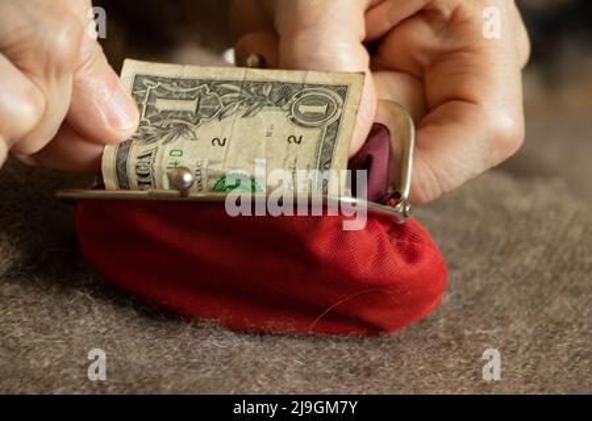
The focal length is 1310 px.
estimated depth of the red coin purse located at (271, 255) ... 32.5cm.
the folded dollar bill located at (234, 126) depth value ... 33.7cm.
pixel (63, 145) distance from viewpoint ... 33.2cm.
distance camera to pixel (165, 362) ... 31.8cm.
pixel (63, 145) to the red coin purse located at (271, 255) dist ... 6.0cm.
